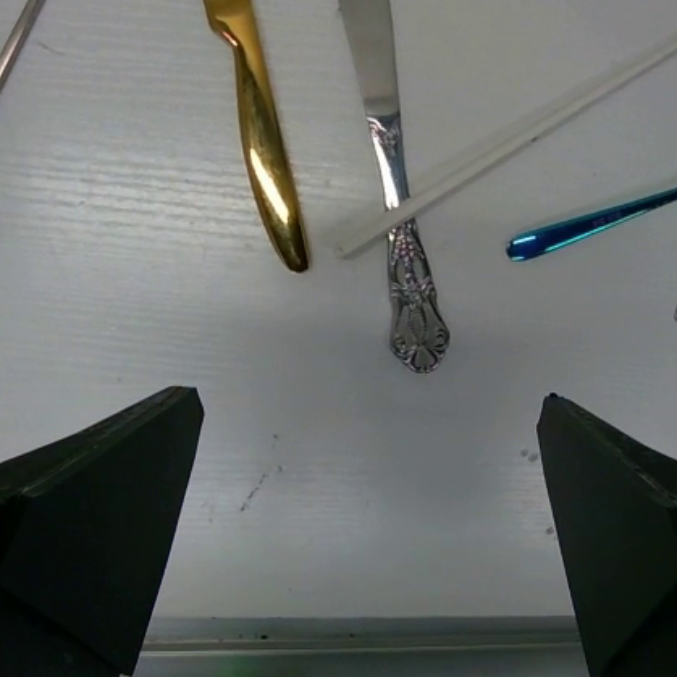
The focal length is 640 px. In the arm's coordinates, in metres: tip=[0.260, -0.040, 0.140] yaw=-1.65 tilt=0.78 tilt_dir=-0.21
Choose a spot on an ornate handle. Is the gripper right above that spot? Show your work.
Ornate handle: pixel (420, 336)
Spot straight below the gripper: (339, 338)
Error right in the image ≈ 0.036 m
Error up in the image ≈ 0.001 m
Image right, in the arm's axes = (cos(yaw), sin(yaw)) = (cos(-1.65), sin(-1.65)) = (-0.079, -0.997)
Image up, in the arm's axes = (-sin(yaw), cos(yaw)) = (0.997, -0.079)
Move = error right × image right + error up × image up = 0.036 × (-0.079, -0.997) + 0.001 × (0.997, -0.079) = (-0.002, -0.036) m
Goal = tip + move = (0.260, -0.040) + (-0.002, -0.036) = (0.258, -0.076) m
Length of the move = √((-0.002)² + (-0.036)²) = 0.036 m
Lined up (within 0.02 m)? 0.036 ≥ 0.02, so no
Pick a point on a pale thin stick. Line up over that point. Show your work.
Pale thin stick: pixel (461, 168)
Spot straight below the gripper: (339, 338)
Error right in the image ≈ 0.052 m
Error up in the image ≈ 0.074 m
Image right, in the arm's axes = (cos(yaw), sin(yaw)) = (cos(-1.65), sin(-1.65)) = (-0.079, -0.997)
Image up, in the arm's axes = (-sin(yaw), cos(yaw)) = (0.997, -0.079)
Move = error right × image right + error up × image up = 0.052 × (-0.079, -0.997) + 0.074 × (0.997, -0.079) = (0.070, -0.058) m
Goal = tip + move = (0.260, -0.040) + (0.070, -0.058) = (0.330, -0.098) m
Length of the move = √(0.070² + (-0.058)²) = 0.091 m
Already lined up (within 0.02 m)? 0.091 ≥ 0.02, so no
